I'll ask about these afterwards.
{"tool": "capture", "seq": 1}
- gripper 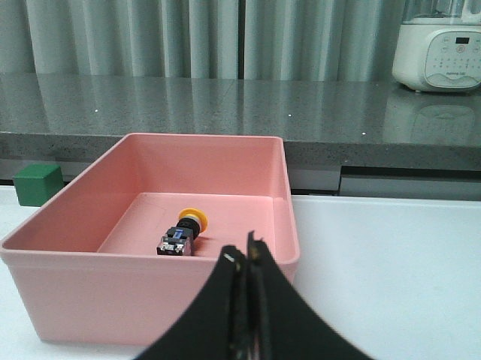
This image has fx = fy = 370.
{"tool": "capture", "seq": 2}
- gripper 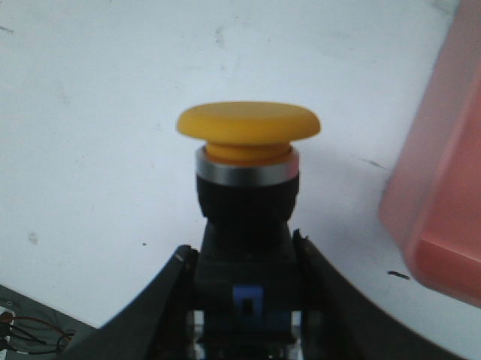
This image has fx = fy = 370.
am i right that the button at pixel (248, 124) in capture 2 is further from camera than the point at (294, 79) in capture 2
no
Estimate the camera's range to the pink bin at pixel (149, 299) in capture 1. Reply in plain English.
About 11.8 in.
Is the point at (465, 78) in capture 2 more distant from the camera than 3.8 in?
yes
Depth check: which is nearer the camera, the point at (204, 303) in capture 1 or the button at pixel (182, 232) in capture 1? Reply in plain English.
The point at (204, 303) in capture 1 is nearer the lens.
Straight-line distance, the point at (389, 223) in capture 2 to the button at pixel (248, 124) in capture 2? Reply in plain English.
Approximately 6.9 in.
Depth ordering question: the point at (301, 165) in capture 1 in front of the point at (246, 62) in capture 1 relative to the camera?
yes
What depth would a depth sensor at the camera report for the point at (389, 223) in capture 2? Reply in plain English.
It's 9.1 in away.
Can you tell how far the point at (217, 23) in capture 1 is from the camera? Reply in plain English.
It's 44.4 in away.
